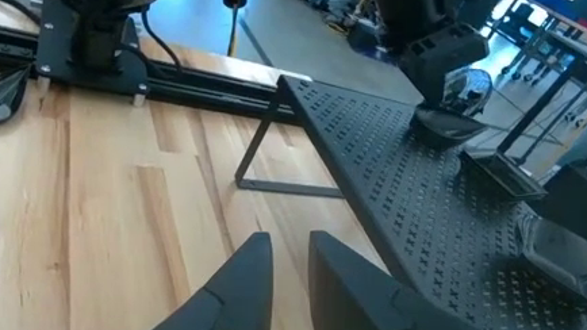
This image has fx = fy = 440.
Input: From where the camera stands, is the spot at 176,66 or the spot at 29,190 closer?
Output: the spot at 29,190
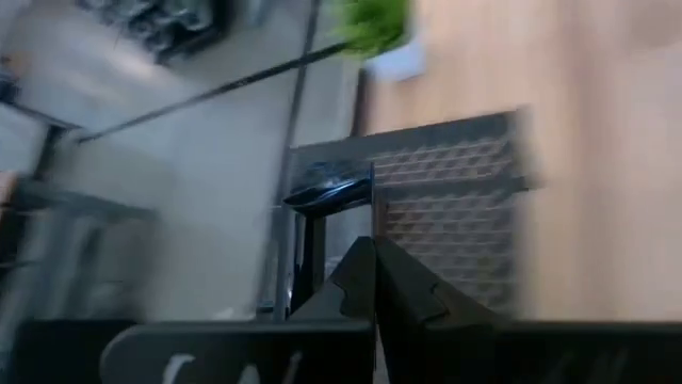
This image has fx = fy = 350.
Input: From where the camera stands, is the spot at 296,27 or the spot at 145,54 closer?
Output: the spot at 296,27
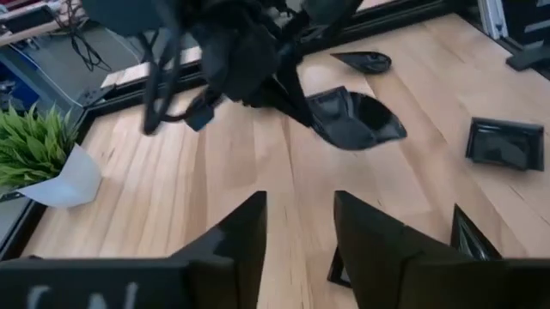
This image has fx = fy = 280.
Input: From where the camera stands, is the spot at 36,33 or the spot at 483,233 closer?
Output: the spot at 483,233
